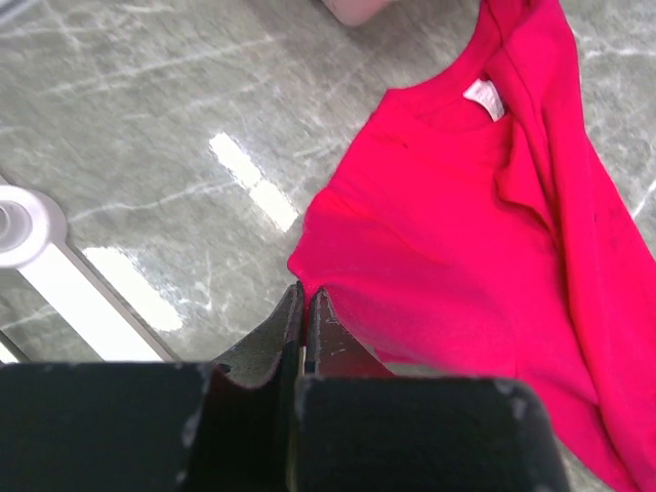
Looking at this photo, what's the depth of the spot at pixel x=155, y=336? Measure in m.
It's about 0.305 metres away.
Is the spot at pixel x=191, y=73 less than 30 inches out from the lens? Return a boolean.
true
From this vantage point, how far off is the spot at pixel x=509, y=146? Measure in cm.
About 35.8 centimetres from the camera.
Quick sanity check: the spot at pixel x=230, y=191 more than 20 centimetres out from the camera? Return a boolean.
true
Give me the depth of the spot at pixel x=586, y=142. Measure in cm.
I'd say 34.6 centimetres.
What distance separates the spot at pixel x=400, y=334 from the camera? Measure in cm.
Estimated at 32.3 centimetres.
